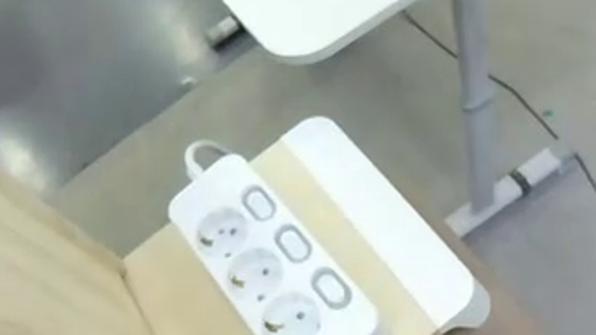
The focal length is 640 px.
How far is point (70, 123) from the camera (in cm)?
193.4
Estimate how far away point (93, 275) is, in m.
0.416
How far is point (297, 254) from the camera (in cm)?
40.9
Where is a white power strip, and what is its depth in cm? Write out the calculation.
Pixel: (295, 298)
Endpoints: (232, 302), (309, 234)
Size in pixels = sqrt((309 - 232)^2 + (302 - 234)^2) = 103 px
Actual size: about 6.6 cm
Distance from the camera = focal length * actual size / size in pixels = 640 * 6.6 / 103 = 41.0 cm
